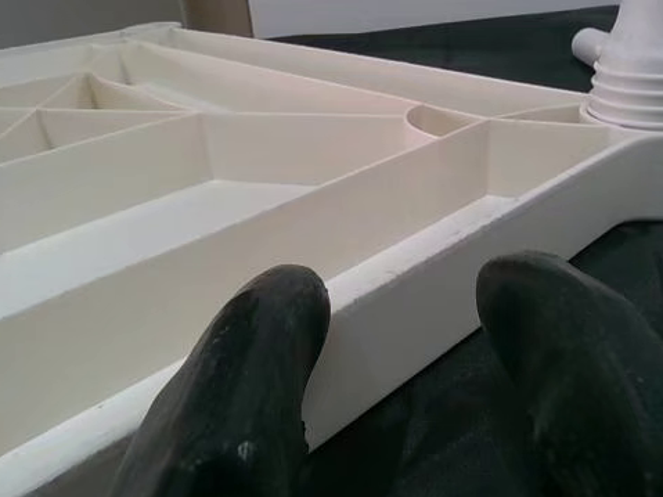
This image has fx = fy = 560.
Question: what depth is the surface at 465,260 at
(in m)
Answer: 0.133

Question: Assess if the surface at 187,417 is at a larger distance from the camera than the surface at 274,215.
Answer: Nope

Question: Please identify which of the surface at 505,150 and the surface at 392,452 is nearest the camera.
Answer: surface at 392,452

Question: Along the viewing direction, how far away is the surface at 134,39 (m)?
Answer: 0.465

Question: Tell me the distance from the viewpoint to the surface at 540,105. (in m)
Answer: 0.221

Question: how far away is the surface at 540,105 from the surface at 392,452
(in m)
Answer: 0.160

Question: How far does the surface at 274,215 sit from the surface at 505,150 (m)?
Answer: 0.103

